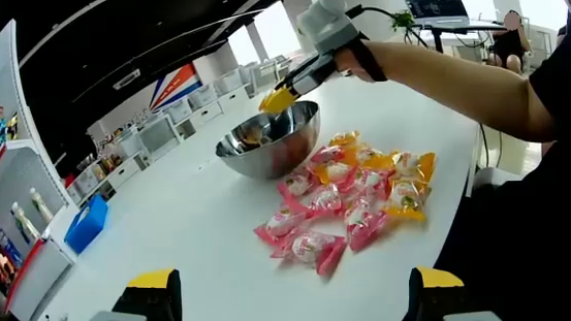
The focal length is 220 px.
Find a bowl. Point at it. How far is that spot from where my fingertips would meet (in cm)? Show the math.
Where the fingertips would meet: at (291, 251), depth ~ 12.4 cm
Bowl: at (286, 151), depth ~ 31.1 cm
Ahead = object depth - fingertip depth = 31.1 - 12.4 = 18.7 cm
Right of the fingertips ~ -1.1 cm
Down from the fingertips ~ -7.4 cm
Total distance = sqrt(ahead**2 + right**2 + down**2) = sqrt(18.7**2 + (-1.1)**2 + (-7.4)**2) = 20.1 cm
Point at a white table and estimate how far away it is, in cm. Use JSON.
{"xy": [195, 257], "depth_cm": 28.6}
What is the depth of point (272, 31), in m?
5.00
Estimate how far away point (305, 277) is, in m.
0.20
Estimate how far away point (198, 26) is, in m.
4.22
